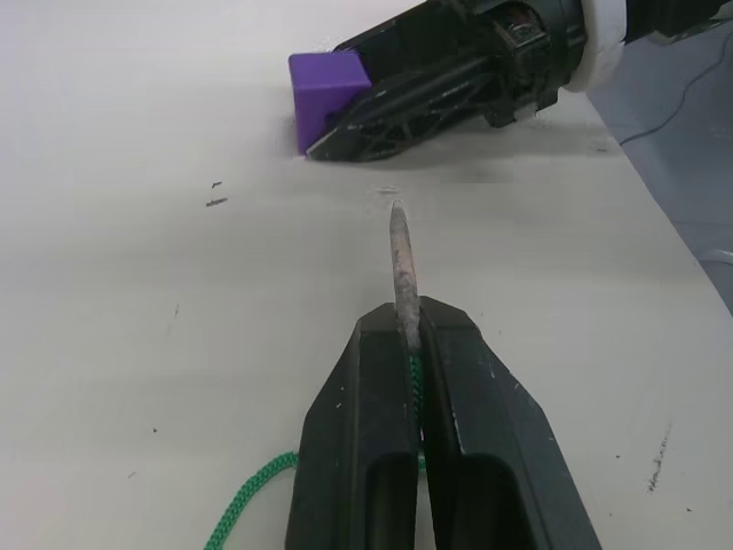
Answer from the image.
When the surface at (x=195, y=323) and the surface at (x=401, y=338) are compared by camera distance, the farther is the surface at (x=195, y=323).
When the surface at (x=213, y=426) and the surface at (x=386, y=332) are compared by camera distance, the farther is the surface at (x=213, y=426).
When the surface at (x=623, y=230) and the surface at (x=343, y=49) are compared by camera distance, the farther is the surface at (x=343, y=49).
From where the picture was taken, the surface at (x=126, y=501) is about 9.8cm away.
